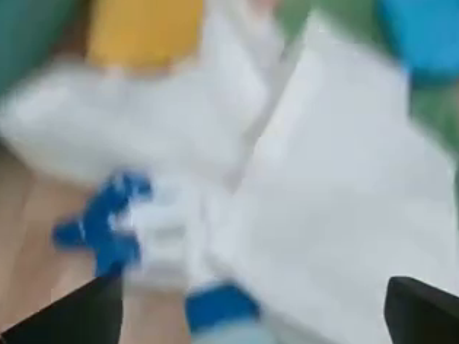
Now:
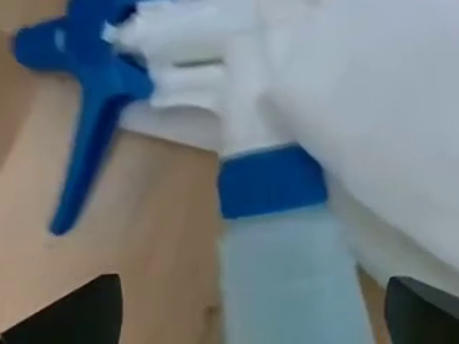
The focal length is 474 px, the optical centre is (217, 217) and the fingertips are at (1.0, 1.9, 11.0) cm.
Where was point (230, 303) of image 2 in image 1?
out of view
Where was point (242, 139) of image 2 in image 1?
[197, 282]
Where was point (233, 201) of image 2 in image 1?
[195, 319]
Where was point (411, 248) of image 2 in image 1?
[319, 339]
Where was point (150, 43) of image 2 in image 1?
[138, 226]
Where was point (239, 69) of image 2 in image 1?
[193, 238]
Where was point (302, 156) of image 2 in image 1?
[234, 292]
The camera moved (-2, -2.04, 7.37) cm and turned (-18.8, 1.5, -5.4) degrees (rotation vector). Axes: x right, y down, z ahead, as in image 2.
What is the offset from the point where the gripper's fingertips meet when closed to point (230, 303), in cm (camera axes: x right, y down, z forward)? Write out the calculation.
Same point in image 1: out of view, so can't triangulate
Depth ≈ 13.2 cm
Right of the camera = (x - centre x) · depth / focal length = (230 - 217) · 13.2 / 474 = 0.4 cm
Down from the camera = (y - centre y) · depth / focal length = (303 - 217) · 13.2 / 474 = 2.4 cm
Offset = (right, down, depth) - fingertips = (0.4, 2.4, 13.2) - (1.0, 1.9, 11.0) = (-0.6, 0.5, 2.2) cm
Between the fingers? no
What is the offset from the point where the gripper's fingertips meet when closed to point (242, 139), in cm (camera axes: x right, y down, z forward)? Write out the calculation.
Same point in image 1: (197, 282)
Lens distortion: small
With the camera's turn undone = (197, 282) rotated by (18.8, -1.5, 5.4) degrees = (186, 122)
Shift in x = 186 - 242 = -56 px
Pixels from centre = 186 - 217 = -31 px
Depth = (focal length · move right - pixels from centre · move ahead) / shift = (474 · (-2) - (-31) · 7.37) / (-56) = (-948 - (-228.47)) / (-56) = -719.53 / (-56) = 12.8 cm
Right of the camera = (x - centre x) · depth / focal length = (242 - 217) · 12.8 / 474 = 0.7 cm
Down from the camera = (y - centre y) · depth / focal length = (139 - 217) · 12.8 / 474 = -2.1 cm
Offset = (right, down, depth) - fingertips = (0.7, -2.1, 12.8) - (1.0, 1.9, 11.0) = (-0.3, -4.0, 1.8) cm
Between the fingers? no
